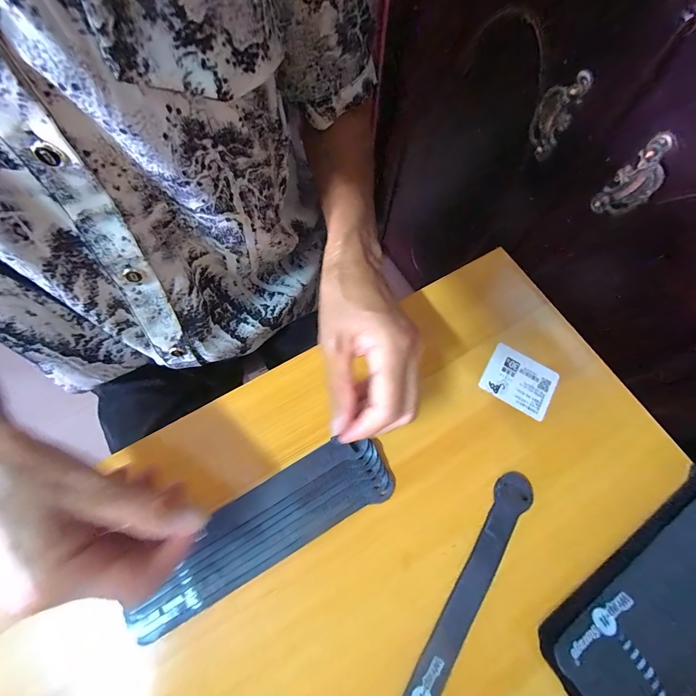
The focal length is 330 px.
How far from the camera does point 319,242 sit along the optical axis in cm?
35.0

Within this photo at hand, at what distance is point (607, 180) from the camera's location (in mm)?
364

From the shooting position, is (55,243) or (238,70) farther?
(55,243)

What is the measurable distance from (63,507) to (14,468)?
3.0cm

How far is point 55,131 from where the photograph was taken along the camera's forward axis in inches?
5.59

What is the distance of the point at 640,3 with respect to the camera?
10.84 inches

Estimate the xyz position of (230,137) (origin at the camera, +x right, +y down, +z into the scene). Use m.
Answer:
(-0.065, -0.116, 0.180)

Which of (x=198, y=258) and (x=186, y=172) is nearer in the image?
(x=186, y=172)

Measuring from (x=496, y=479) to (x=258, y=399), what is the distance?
0.683 ft

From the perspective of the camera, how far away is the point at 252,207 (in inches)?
8.46

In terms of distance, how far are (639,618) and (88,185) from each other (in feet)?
1.383

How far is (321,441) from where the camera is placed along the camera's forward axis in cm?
26.8

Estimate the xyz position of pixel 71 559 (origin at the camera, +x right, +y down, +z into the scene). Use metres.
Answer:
(-0.133, 0.102, 0.158)

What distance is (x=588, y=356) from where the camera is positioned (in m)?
0.305

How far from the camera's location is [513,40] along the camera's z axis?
1.188 feet

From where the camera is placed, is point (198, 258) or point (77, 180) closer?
point (77, 180)

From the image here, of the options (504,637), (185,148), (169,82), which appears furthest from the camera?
(504,637)

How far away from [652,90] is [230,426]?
1.584 ft

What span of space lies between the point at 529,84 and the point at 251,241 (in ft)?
1.233

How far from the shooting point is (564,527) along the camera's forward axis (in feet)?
0.820

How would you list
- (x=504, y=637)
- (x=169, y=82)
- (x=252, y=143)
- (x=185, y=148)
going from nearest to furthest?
(x=169, y=82) < (x=185, y=148) < (x=252, y=143) < (x=504, y=637)

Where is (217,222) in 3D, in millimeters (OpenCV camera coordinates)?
(-82, -79, 206)

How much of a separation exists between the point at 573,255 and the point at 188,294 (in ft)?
1.532
